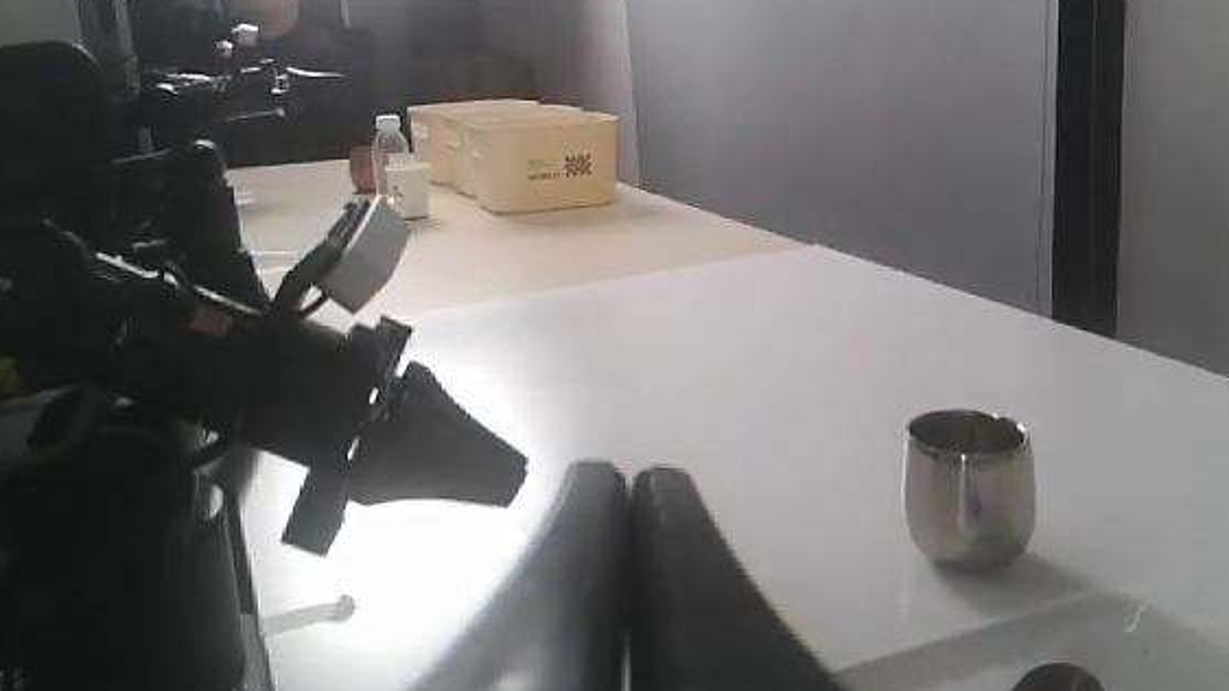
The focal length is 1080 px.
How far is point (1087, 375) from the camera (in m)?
0.892
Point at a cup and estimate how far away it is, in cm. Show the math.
Pixel: (969, 462)
Endpoints: (969, 412), (969, 569)
Span in pixels = 569 - 412 = 157 px
Actual span ≈ 8.9 cm
Distance = focal length · actual span / span in pixels = 1080 · 8.9 / 157 = 61.2 cm
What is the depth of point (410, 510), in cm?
72.8
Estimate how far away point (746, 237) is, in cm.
153.4
